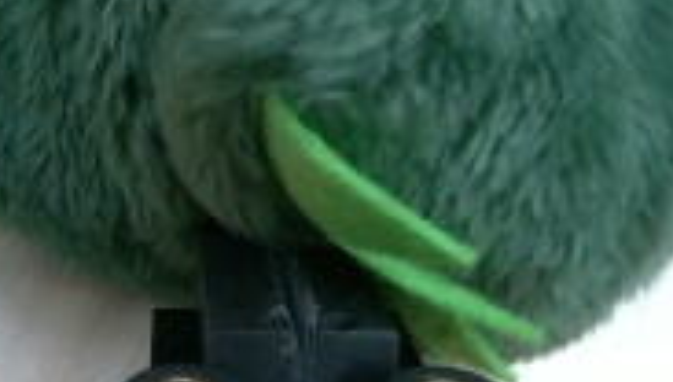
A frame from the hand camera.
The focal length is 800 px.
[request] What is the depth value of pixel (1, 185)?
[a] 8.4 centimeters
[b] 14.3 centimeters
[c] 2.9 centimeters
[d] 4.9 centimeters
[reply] a
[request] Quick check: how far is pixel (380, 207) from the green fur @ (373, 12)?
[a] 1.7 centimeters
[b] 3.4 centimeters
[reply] a
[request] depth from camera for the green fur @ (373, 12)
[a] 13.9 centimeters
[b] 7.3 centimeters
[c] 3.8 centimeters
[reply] b
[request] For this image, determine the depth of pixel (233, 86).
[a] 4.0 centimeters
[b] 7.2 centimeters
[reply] b
